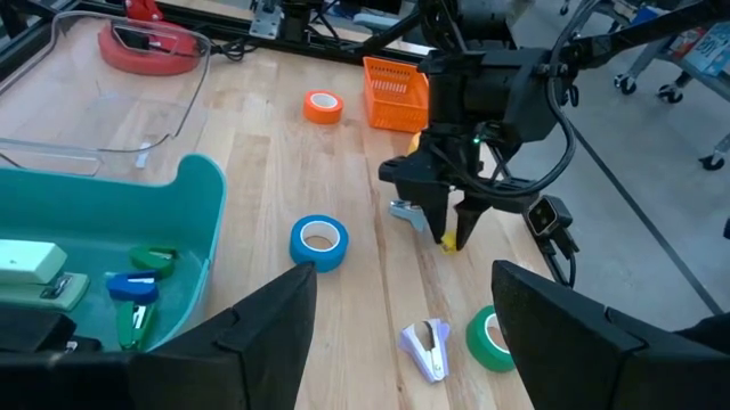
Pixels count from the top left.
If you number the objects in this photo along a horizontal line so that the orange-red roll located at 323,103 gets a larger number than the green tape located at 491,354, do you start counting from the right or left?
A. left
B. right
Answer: B
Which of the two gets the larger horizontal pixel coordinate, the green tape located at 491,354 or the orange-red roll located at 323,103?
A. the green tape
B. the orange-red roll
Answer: A
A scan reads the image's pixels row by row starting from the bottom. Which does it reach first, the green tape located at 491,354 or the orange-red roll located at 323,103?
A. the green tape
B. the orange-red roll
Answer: A
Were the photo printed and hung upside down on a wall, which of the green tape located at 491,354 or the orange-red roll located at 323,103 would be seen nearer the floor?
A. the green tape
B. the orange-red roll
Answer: B
